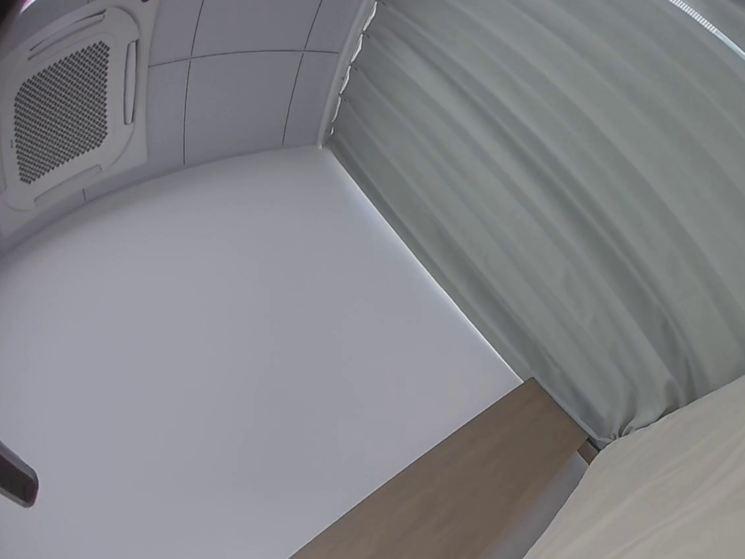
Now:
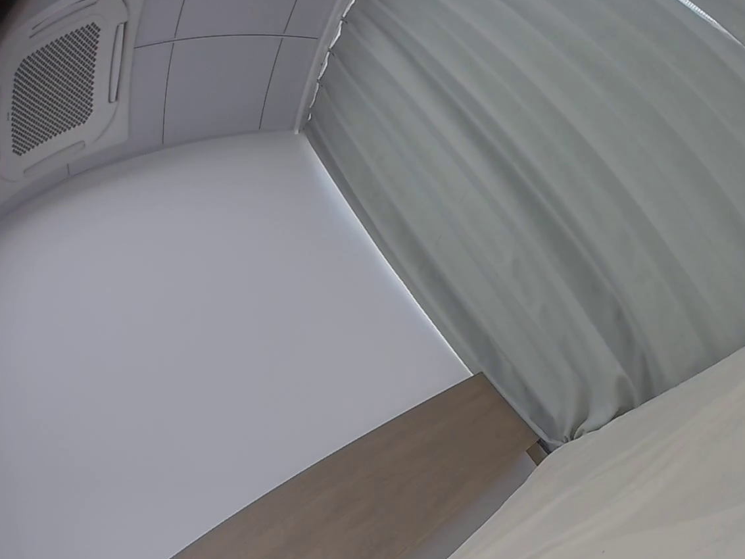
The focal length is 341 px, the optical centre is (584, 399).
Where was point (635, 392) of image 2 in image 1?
[681, 393]
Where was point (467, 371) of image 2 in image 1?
[517, 377]
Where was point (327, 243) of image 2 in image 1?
[369, 259]
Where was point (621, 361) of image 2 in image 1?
[669, 366]
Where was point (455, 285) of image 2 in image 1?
[505, 298]
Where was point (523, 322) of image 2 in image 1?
[573, 332]
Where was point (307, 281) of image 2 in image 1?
[357, 298]
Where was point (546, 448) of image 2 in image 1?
[595, 445]
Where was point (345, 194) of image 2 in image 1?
[380, 210]
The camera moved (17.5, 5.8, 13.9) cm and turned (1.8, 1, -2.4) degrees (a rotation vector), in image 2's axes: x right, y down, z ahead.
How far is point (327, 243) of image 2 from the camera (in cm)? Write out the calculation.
Same point in image 1: (369, 259)
Lens distortion: too large to triangulate
Estimated depth ≈ 129.5 cm
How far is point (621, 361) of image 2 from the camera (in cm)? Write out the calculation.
Same point in image 1: (669, 366)
Lens distortion: small
Corrected for the turn = (669, 366) rotated by (-1.8, -1, 2.4) degrees = (664, 380)
Shift in x = 664 - 621 = 43 px
Pixels from centre = 664 - 584 = 80 px
Depth = (focal length * move right - pixels from centre * move ahead) / shift = (341 * 17.5 - 80 * 13.9) / 43 = (5967.5 - 1112) / 43 = 4855.5 / 43 = 112.9 cm
